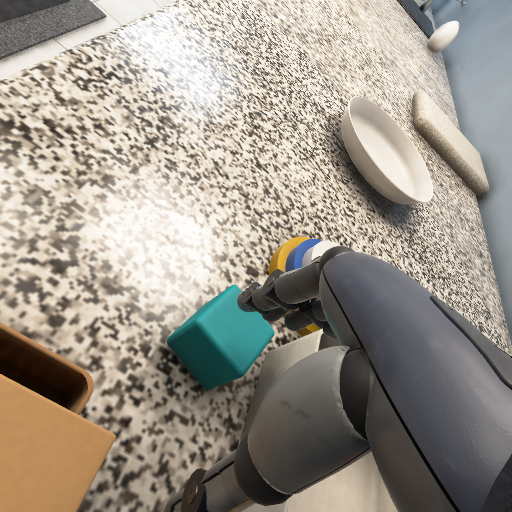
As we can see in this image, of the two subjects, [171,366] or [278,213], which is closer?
[171,366]

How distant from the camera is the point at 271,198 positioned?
16.81 inches

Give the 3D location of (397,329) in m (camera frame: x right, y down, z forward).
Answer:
(0.036, 0.019, 0.091)

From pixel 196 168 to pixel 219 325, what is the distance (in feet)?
0.633

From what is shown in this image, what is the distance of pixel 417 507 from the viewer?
0.223 ft

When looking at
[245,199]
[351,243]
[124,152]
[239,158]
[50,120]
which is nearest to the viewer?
[50,120]

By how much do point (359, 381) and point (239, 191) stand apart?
1.072 ft

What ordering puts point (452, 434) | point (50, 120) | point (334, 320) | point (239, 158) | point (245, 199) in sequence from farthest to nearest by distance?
point (239, 158) > point (245, 199) > point (50, 120) > point (334, 320) > point (452, 434)

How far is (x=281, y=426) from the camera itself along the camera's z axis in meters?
0.099

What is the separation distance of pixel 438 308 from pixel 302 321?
0.406ft

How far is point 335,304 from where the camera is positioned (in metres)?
0.115

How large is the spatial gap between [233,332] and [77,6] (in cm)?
211.0

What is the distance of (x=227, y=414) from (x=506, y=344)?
621mm

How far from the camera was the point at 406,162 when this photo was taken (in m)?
0.696

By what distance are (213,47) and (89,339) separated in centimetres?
44.1

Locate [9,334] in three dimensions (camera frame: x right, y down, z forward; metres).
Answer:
(-0.117, 0.037, 0.170)

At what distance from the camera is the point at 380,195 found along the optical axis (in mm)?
620

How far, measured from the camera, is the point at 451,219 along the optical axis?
791 mm

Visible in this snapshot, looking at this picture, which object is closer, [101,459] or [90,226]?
[101,459]

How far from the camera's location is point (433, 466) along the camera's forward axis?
0.219 ft

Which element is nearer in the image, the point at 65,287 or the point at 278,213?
the point at 65,287

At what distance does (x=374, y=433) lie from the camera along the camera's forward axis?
81 mm

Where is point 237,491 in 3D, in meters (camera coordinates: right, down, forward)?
(-0.006, 0.077, 0.117)
